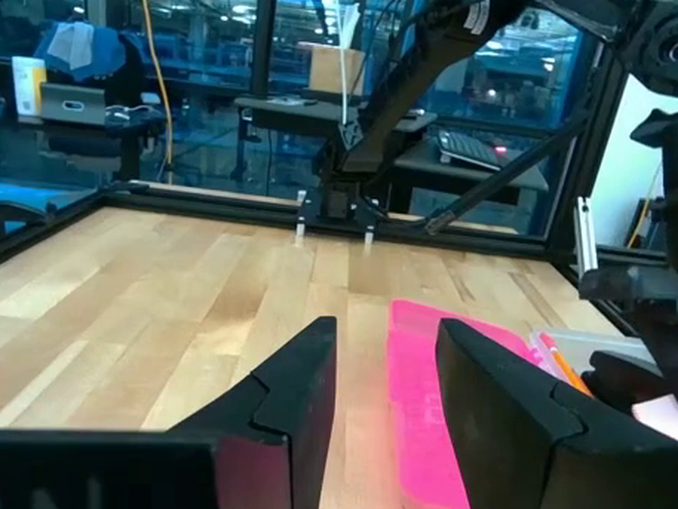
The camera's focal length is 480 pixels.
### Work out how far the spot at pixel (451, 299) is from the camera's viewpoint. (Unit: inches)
around 23.4 in

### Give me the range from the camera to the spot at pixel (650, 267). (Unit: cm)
around 29.8 cm

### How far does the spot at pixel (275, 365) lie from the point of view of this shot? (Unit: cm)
around 7.9 cm

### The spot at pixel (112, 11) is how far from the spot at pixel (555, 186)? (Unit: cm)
around 292.8 cm

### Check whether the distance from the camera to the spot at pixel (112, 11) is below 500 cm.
yes

